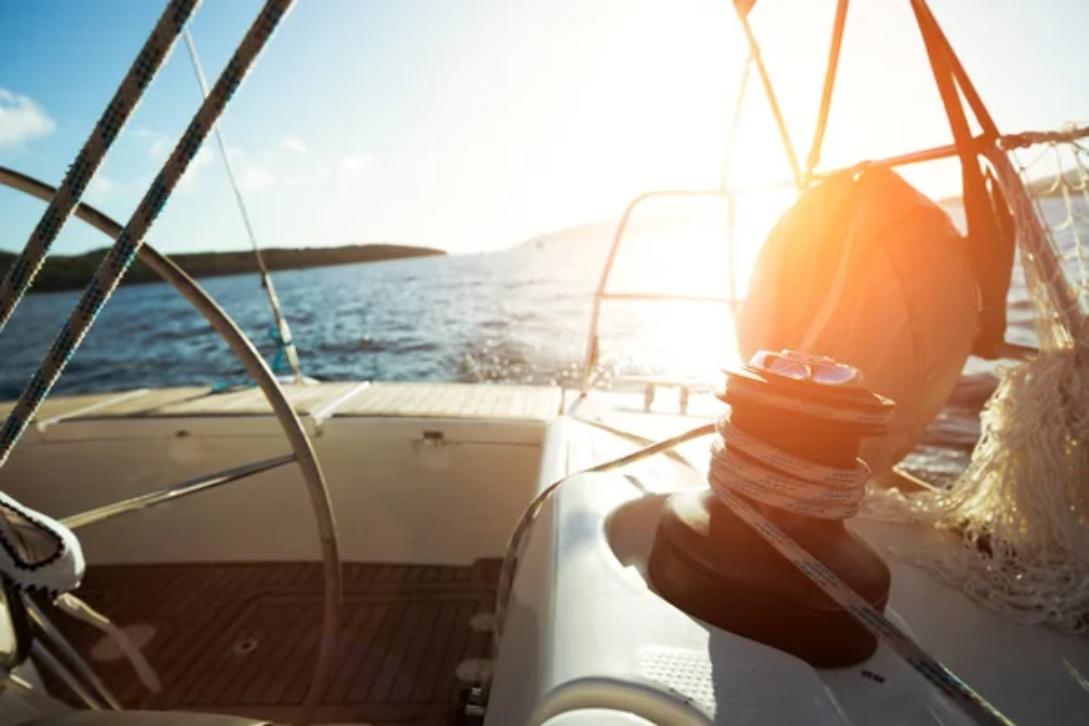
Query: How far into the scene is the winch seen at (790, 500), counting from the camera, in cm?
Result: Maybe 38.9 centimetres.
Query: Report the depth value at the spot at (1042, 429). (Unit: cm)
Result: About 53.2 centimetres.
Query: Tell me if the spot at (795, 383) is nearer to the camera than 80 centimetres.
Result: yes
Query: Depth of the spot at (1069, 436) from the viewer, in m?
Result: Depth: 0.523 metres.
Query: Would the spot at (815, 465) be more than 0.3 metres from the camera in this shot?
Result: yes
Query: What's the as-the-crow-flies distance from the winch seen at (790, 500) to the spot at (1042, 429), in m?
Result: Close to 0.294 metres.
